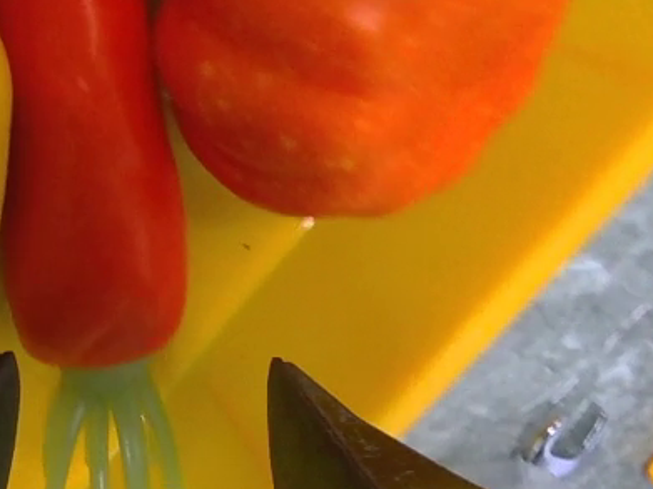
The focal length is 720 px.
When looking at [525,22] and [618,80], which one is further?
[618,80]

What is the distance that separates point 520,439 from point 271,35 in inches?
10.38

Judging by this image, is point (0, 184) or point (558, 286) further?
point (558, 286)

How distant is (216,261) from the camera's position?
0.20m

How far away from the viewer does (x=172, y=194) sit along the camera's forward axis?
5.71 inches

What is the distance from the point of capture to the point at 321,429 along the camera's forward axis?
10.2 cm

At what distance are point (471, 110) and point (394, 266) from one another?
5.2 centimetres

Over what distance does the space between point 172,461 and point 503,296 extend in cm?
9.1

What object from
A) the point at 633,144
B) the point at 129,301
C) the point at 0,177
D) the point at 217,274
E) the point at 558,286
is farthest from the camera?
the point at 558,286

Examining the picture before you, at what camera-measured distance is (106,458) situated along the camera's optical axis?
17.1 centimetres

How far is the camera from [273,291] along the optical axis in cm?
20.1

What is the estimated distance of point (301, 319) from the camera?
0.629 feet

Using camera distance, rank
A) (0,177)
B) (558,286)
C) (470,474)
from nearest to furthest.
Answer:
(0,177), (558,286), (470,474)

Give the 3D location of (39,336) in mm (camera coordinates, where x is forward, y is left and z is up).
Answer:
(142, 60, -19)

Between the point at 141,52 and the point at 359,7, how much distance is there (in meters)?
0.04

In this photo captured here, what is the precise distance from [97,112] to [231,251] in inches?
3.07

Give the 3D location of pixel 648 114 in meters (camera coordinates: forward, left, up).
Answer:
(0.168, -0.065, 0.027)

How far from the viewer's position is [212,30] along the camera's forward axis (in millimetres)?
118

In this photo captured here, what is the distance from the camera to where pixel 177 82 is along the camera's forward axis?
0.12m

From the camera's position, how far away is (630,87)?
173 mm

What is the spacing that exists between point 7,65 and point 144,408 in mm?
89

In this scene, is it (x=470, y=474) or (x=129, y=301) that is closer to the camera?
(x=129, y=301)

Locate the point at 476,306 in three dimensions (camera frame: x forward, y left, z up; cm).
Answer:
(16.8, -3.2, -1.4)
